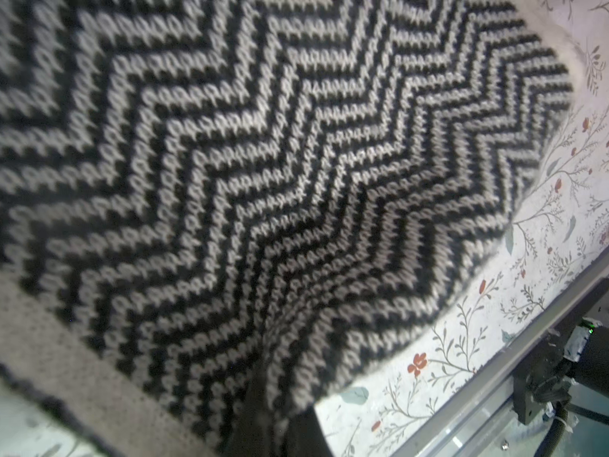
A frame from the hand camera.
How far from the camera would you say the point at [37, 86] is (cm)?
Its depth is about 6.0 centimeters.

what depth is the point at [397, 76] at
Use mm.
Approximately 101 millimeters.

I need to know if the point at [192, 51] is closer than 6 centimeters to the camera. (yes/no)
no

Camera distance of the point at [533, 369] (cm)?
Looks like 24.9 centimeters.

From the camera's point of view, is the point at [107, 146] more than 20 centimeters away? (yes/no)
no

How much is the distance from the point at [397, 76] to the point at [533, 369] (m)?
My estimate is 0.286 meters.

